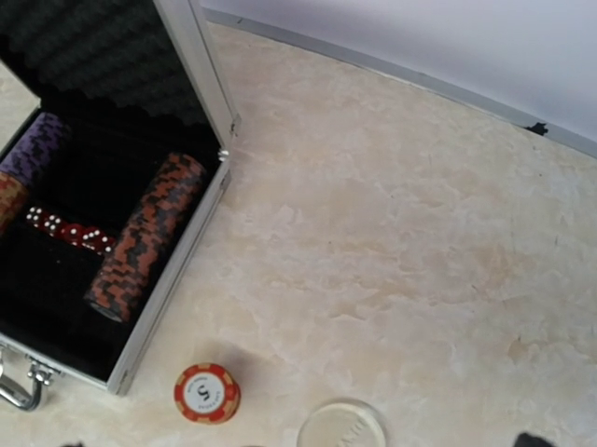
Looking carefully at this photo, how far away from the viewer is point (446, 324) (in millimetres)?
358

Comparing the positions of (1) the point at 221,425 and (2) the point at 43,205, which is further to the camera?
(2) the point at 43,205

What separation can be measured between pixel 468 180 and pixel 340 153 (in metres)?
0.12

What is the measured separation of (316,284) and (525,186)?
226 mm

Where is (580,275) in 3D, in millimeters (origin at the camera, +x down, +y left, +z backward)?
(45, -253, -381)

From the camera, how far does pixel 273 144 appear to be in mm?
440

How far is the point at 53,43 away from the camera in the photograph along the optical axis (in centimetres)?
32.4

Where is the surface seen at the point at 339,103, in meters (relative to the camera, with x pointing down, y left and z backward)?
(-0.121, -0.045, -0.469)

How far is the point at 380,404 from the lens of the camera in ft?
1.07

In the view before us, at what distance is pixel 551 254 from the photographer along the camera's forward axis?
39.1 cm

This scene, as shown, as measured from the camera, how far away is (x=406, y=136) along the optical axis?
0.45m

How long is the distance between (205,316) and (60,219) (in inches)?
5.81

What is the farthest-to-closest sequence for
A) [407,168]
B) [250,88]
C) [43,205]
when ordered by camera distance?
[250,88] > [407,168] > [43,205]

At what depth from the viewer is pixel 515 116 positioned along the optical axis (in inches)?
19.16

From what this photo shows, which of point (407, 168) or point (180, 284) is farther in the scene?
point (407, 168)

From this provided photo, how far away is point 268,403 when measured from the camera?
0.33 meters

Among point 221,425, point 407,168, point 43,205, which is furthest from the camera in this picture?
point 407,168

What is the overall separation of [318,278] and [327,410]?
102 mm

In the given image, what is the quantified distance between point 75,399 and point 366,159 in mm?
318

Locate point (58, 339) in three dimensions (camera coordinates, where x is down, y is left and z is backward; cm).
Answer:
(8.3, 16.9, -31.6)

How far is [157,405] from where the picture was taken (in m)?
0.32

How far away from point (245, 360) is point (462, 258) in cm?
19.6
